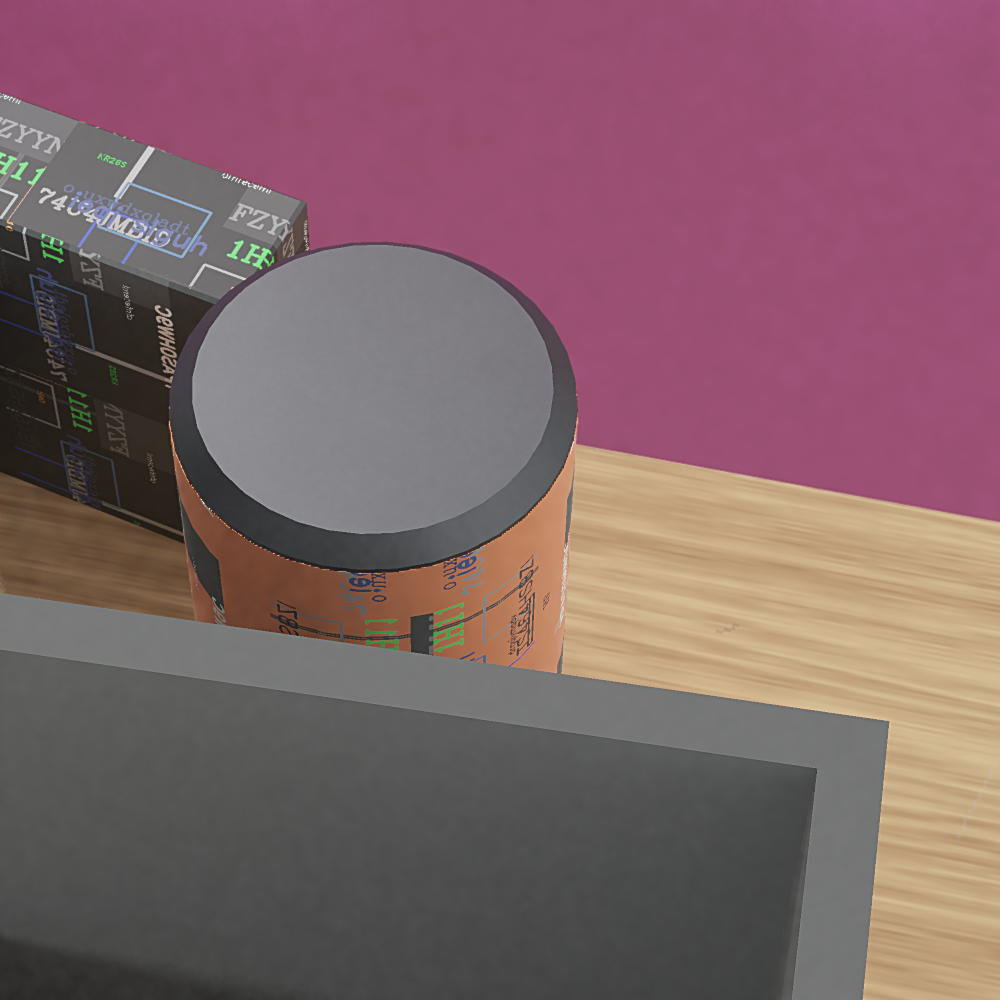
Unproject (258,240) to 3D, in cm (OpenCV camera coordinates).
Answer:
(-4.4, -4.7, 52.9)

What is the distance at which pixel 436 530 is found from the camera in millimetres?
452

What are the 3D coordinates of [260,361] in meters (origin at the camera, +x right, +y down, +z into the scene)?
(-0.039, -0.022, 0.470)

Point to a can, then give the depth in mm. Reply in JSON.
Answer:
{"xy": [379, 457], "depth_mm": 459}

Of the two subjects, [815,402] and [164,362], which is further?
[815,402]

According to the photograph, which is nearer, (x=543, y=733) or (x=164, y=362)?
(x=543, y=733)

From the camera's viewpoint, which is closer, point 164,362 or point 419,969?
point 419,969

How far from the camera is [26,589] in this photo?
1.933 feet

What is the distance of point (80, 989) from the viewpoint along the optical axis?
18.37 inches

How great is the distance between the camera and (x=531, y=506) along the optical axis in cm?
45.9

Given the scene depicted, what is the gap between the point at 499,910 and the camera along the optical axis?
42.0 centimetres

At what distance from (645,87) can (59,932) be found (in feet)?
1.509

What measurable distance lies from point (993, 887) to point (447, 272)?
6.62 inches

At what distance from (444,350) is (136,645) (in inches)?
4.19

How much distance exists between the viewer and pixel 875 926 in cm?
54.9

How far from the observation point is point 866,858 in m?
0.366

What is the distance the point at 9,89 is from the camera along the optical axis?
91.8 centimetres

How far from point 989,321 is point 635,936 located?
0.519 m
